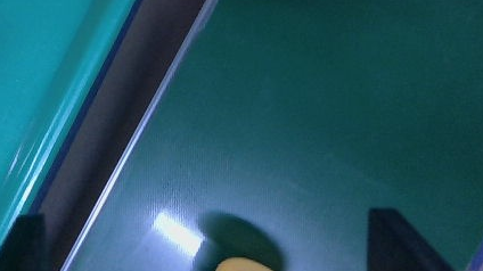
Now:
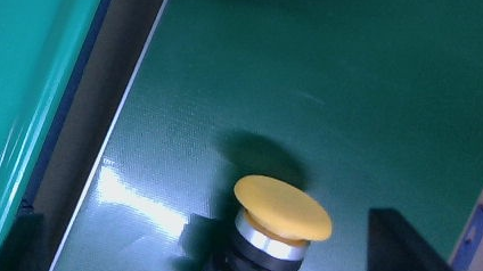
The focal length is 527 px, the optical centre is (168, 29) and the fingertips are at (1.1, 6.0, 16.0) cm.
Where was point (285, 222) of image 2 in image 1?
out of view
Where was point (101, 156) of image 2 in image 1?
[106, 195]
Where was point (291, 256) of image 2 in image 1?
out of view
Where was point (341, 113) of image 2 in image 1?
[324, 205]
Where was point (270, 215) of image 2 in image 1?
out of view
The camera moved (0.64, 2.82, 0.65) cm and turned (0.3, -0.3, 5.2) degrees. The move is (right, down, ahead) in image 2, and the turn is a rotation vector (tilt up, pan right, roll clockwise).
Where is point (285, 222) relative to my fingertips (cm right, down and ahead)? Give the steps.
In image 1: out of view, so can't triangulate
Depth ≈ 19.6 cm
Right of the camera = (x - centre x) · depth / focal length = (285 - 168) · 19.6 / 527 = 4.4 cm
Down from the camera = (y - centre y) · depth / focal length = (222 - 29) · 19.6 / 527 = 7.2 cm
Offset = (right, down, depth) - fingertips = (4.4, 7.2, 19.6) - (1.1, 6.0, 16.0) = (3.3, 1.2, 3.6) cm
Between the fingers? no
